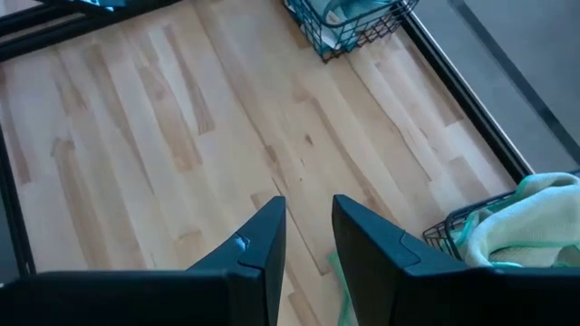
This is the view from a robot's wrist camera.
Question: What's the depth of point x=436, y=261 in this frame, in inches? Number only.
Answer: 2.4

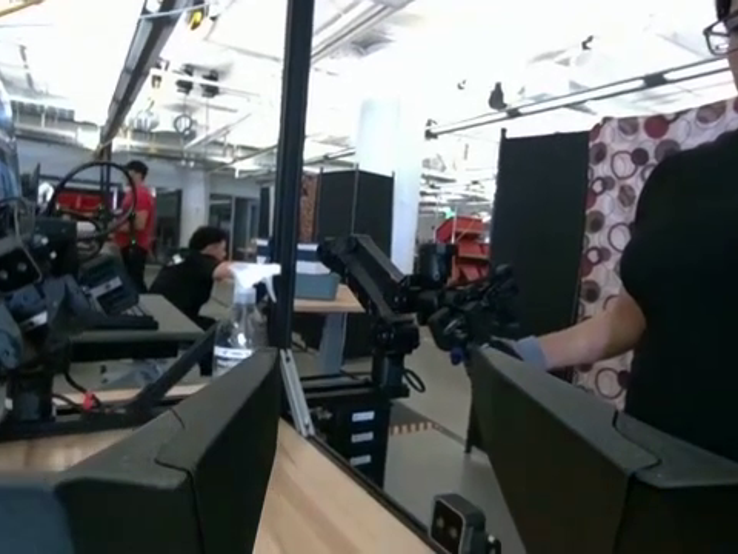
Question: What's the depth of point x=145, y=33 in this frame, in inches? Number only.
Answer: 136.0

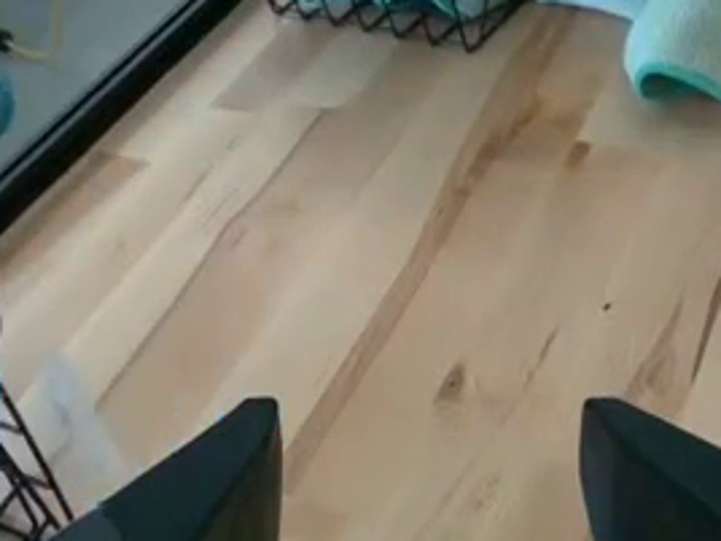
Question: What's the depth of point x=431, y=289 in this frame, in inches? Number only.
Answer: 14.9

